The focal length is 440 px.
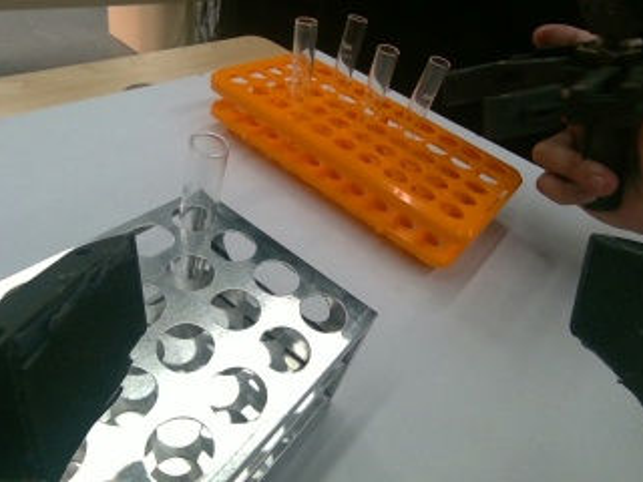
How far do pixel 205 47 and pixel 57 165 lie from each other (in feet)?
1.067

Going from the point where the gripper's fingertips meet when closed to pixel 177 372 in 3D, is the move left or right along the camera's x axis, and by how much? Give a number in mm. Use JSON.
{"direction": "left", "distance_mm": 52}

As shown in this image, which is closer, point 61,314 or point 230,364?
point 61,314

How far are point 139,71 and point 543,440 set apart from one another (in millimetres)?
489

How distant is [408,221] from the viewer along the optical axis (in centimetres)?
31.5

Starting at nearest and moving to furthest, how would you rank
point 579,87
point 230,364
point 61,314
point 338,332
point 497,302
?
1. point 61,314
2. point 230,364
3. point 338,332
4. point 579,87
5. point 497,302

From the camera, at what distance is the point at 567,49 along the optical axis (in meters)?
0.307

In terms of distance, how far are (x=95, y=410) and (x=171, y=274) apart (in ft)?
0.316

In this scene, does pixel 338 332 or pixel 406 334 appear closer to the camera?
pixel 338 332

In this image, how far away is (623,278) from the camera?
0.260 feet

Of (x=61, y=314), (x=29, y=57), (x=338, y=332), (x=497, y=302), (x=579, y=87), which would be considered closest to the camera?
(x=61, y=314)

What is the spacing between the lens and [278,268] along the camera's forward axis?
20.3 cm

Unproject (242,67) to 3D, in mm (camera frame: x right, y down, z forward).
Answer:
(-69, -151, 377)

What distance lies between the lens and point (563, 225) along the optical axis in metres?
0.406

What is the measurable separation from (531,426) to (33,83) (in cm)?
48.9

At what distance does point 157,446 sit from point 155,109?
1.085 feet

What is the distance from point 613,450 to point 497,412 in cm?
6.6

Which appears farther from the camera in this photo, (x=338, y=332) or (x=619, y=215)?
(x=619, y=215)

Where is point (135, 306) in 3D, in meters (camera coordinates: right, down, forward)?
(-0.035, 0.012, 0.081)

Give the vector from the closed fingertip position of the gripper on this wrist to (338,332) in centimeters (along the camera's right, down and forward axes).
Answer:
(-0.1, 3.2, 5.2)

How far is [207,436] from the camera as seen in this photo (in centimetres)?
12.4

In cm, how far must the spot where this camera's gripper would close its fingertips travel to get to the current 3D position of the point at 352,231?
21.4

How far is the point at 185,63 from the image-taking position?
0.506m

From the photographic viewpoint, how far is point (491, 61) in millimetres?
1008

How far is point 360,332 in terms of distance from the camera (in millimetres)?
168

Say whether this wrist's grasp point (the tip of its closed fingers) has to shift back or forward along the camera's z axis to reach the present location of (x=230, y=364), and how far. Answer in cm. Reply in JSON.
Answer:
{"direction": "forward", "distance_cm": 3.0}

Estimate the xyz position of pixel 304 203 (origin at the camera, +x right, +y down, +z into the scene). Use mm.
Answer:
(-13, -29, 336)
